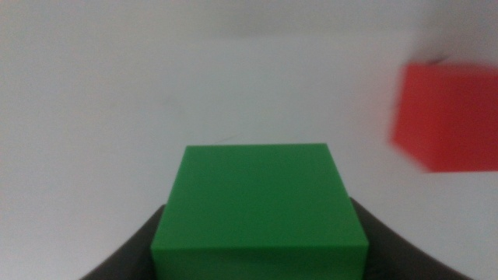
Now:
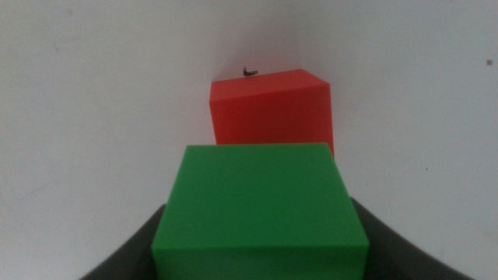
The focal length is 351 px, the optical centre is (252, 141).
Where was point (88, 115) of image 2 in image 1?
[283, 79]
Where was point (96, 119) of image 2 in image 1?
[288, 83]
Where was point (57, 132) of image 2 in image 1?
[254, 90]
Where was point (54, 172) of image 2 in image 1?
[242, 123]
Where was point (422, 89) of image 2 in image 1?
out of view
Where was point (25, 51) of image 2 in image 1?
[248, 17]
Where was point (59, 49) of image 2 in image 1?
[276, 20]
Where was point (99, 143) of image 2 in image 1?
[285, 104]
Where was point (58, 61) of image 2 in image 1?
[273, 29]
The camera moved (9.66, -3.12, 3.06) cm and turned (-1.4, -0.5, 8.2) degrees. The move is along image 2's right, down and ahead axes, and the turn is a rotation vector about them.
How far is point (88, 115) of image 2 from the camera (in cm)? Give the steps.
In image 1: (283, 79)
Lens distortion: small
Corrected for the turn = (283, 79) rotated by (1.4, 0.5, -8.2) degrees = (276, 66)
Shift in x = 276 − 88 = 188 px
Pixels from centre = 276 − 252 = 24 px
Depth = (focal length × move right − pixels from centre × move ahead) / shift = (351 × 9.66 − 24 × 3.06) / 188 = (3390.66 − 73.44) / 188 = 3317.22 / 188 = 17.6 cm
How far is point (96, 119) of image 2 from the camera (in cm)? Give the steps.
In image 1: (288, 83)
Lens distortion: small
Corrected for the turn = (288, 83) rotated by (1.4, 0.5, -8.2) degrees = (282, 69)
Shift in x = 282 − 96 = 186 px
Pixels from centre = 282 − 252 = 30 px
Depth = (focal length × move right − pixels from centre × move ahead) / shift = (351 × 9.66 − 30 × 3.06) / 186 = (3390.66 − 91.8) / 186 = 3298.86 / 186 = 17.7 cm
